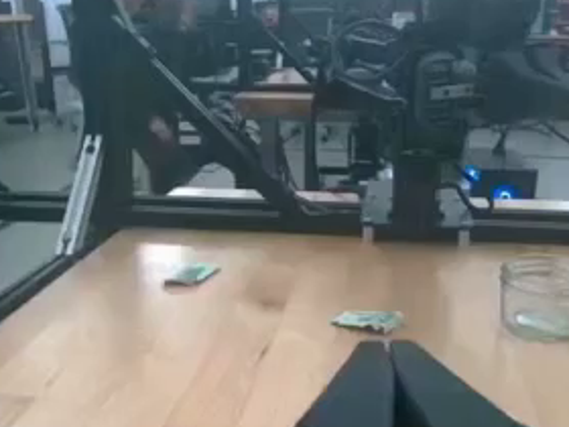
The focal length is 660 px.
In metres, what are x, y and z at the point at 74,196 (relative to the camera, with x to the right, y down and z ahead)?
(-0.234, -0.018, 0.758)

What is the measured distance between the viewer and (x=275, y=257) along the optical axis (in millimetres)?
697

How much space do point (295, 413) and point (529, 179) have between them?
8.434 ft

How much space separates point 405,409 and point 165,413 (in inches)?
14.59

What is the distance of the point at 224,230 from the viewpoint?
792 mm

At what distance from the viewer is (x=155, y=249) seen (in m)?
0.731

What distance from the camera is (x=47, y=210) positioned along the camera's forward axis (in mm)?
823

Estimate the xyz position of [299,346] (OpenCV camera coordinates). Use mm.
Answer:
(12, 103, 504)

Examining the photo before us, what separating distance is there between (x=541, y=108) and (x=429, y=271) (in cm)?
19.8

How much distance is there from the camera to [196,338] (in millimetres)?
523

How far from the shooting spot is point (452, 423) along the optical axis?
0.228 ft

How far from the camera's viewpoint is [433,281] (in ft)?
2.056

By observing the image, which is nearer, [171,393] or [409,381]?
[409,381]

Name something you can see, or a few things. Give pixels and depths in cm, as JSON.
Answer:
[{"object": "narrow cup", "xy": [547, 297], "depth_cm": 50.0}]

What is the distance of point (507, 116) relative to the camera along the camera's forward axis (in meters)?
0.553

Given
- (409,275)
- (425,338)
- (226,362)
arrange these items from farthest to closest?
1. (409,275)
2. (425,338)
3. (226,362)

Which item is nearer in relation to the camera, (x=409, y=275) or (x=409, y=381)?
(x=409, y=381)

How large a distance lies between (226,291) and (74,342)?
0.148 metres
